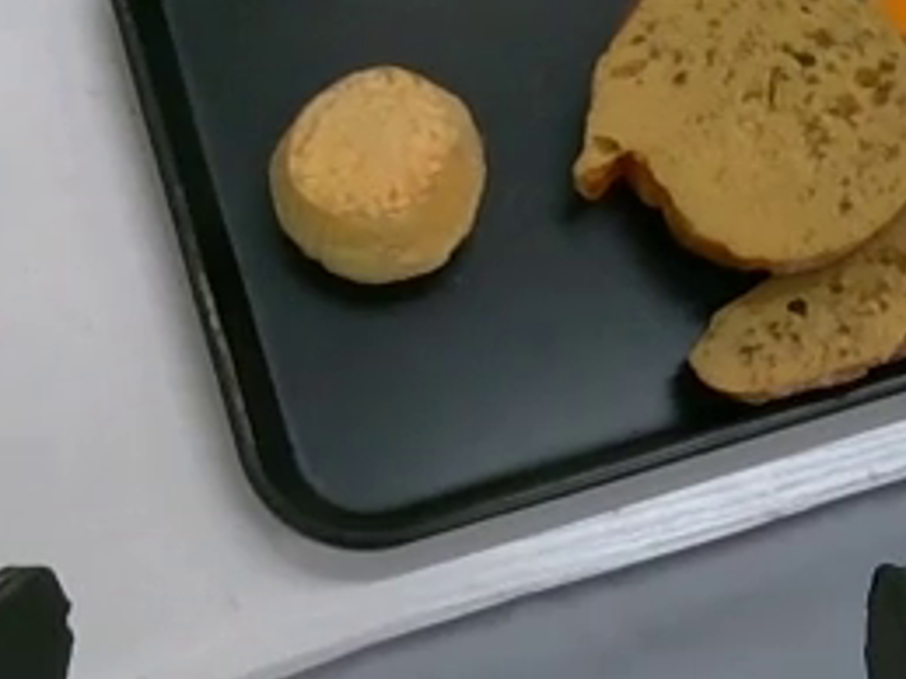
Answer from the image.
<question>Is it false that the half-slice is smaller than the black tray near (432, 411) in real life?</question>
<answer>No</answer>
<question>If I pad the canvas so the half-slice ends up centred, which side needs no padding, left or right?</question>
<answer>Left</answer>
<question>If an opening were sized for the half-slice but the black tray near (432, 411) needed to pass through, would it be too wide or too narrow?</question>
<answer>Too narrow</answer>
